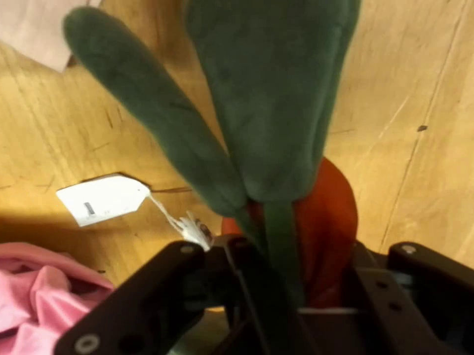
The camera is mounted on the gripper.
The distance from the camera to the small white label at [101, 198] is 229 mm.
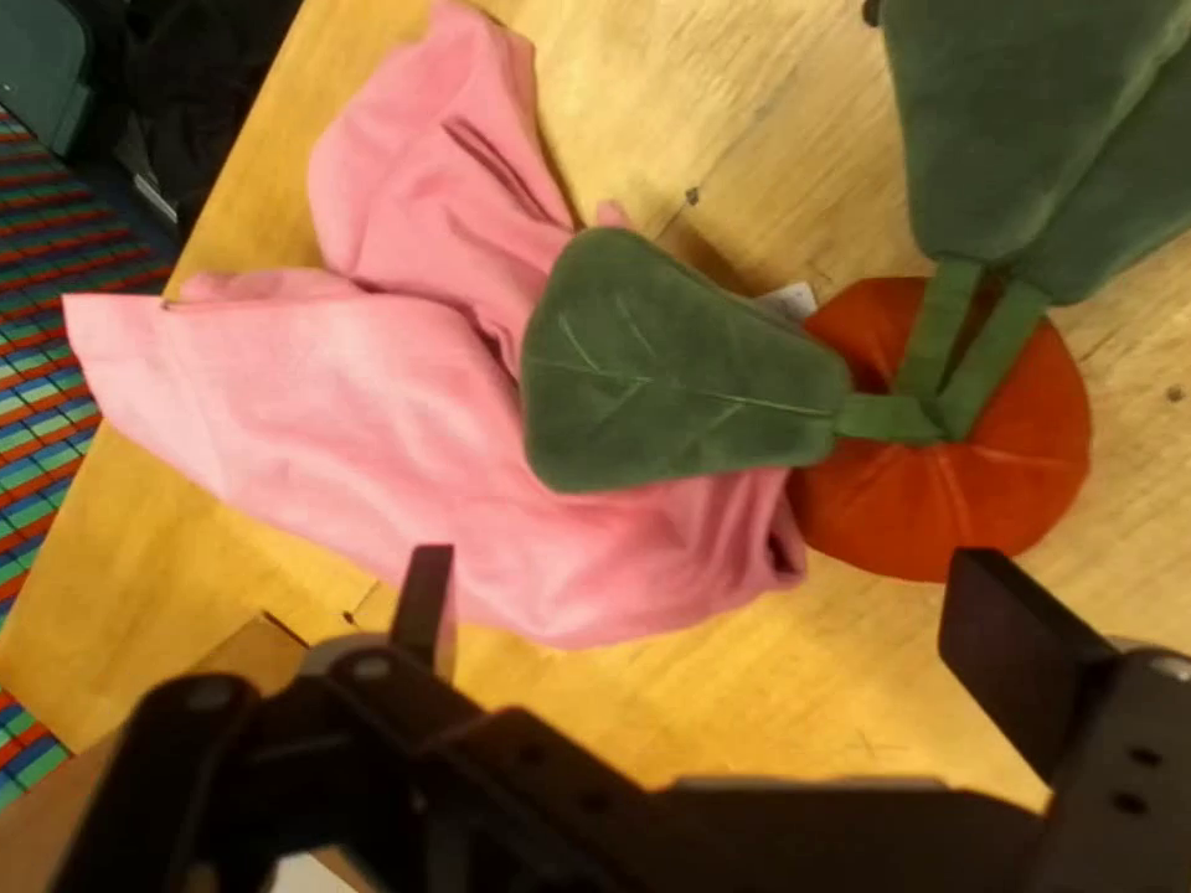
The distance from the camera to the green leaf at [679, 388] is 212 mm.
